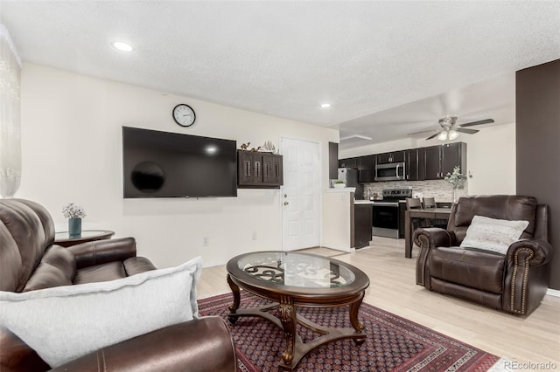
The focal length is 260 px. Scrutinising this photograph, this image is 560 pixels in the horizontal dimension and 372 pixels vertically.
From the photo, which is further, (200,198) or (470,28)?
(200,198)

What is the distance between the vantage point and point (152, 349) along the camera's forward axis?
27.8 inches

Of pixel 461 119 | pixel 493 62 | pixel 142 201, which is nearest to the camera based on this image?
pixel 493 62

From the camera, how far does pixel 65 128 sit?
9.30ft

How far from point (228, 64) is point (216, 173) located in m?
1.50

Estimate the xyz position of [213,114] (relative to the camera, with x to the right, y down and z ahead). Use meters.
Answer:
(-0.97, -1.05, 3.88)

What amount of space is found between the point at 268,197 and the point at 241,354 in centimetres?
286

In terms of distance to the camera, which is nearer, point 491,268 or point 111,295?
point 111,295

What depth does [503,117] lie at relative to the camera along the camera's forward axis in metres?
4.82

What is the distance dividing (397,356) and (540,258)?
1474 millimetres

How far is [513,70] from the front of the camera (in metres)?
2.89

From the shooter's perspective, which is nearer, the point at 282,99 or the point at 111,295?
the point at 111,295

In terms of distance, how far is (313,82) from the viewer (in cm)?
317

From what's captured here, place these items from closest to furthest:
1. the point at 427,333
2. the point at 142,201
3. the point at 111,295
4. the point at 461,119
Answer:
1. the point at 111,295
2. the point at 427,333
3. the point at 142,201
4. the point at 461,119

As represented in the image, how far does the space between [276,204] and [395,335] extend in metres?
2.86

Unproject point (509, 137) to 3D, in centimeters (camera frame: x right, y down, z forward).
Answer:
(462, -98, 531)

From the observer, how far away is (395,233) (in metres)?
6.09

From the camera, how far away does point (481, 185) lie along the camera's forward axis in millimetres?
5684

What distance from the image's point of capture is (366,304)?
8.14ft

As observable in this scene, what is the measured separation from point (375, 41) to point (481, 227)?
2144 millimetres

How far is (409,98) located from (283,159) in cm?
213

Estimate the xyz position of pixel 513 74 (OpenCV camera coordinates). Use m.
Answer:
(2.65, -1.27, 3.00)

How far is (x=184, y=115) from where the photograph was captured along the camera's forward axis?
3.62 metres
